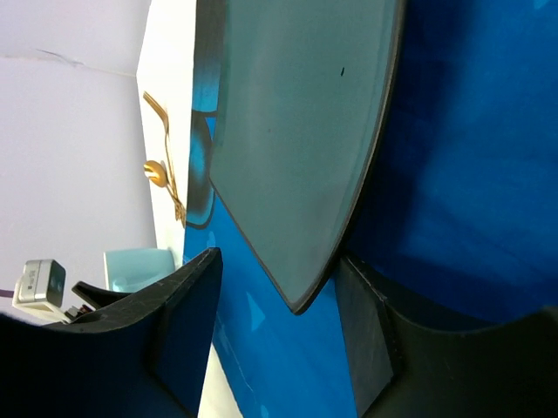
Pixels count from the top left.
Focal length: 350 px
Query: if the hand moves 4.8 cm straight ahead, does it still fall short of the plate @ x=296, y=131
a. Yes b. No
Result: a.
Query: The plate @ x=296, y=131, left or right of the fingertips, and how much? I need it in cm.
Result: right: 1.0 cm
